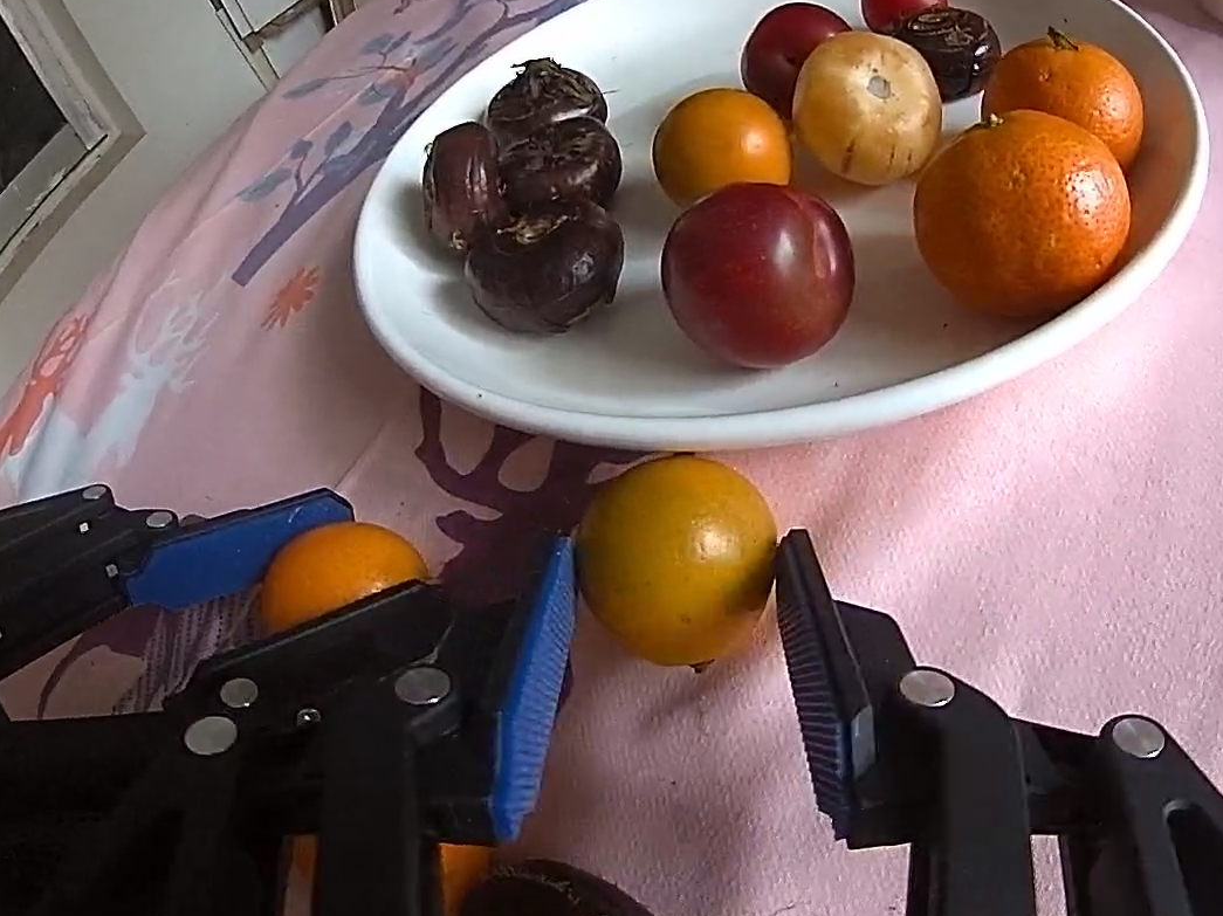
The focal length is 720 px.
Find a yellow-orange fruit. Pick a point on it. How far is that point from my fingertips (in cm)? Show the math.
Where the fingertips would meet: at (684, 569), depth ≈ 12.9 cm
Yellow-orange fruit: at (675, 563), depth ≈ 11.2 cm
Ahead = object depth - fingertip depth = 11.2 - 12.9 = -1.7 cm
Right of the fingertips ≈ -0.2 cm
Down from the fingertips ≈ -0.6 cm
Straight-line distance = sqrt(ahead^2 + right^2 + down^2) = sqrt((-1.7)^2 + (-0.2)^2 + (-0.6)^2) = 1.8 cm
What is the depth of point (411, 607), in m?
0.121
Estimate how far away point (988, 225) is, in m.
0.125
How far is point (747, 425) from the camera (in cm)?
11.8
